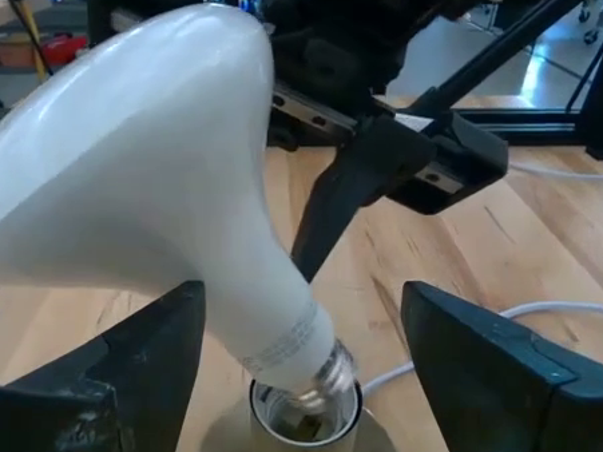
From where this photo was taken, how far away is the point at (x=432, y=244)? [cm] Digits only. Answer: 36
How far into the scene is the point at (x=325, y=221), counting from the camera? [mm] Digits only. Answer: 165
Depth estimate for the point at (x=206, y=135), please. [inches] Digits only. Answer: 4
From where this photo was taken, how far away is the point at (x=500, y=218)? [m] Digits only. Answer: 0.40
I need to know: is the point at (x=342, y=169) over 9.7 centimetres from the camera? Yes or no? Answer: yes
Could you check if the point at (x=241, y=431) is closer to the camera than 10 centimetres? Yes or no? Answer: no
